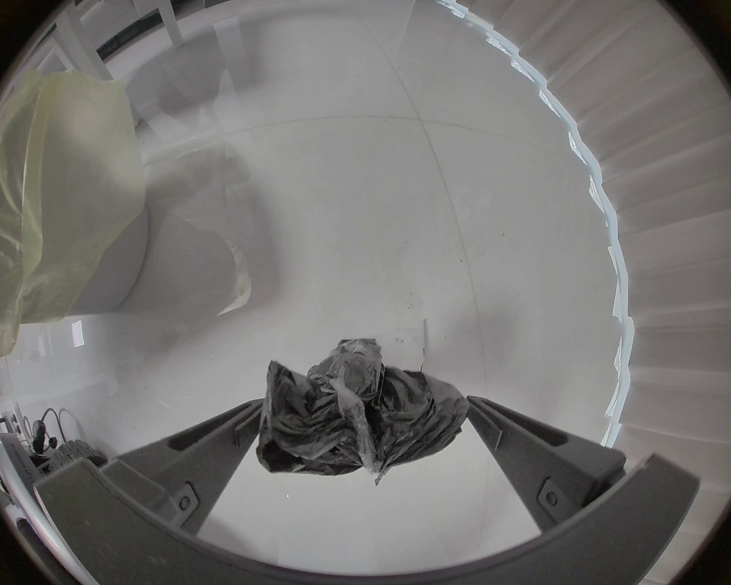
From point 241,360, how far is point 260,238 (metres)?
0.140 m

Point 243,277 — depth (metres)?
0.211 m

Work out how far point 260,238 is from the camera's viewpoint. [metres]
0.218 m

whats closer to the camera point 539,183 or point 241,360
Point 241,360

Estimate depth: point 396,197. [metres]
0.252 m

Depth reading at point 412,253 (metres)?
0.250 m

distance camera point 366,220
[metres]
0.242 m

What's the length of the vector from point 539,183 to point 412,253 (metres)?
0.361 m

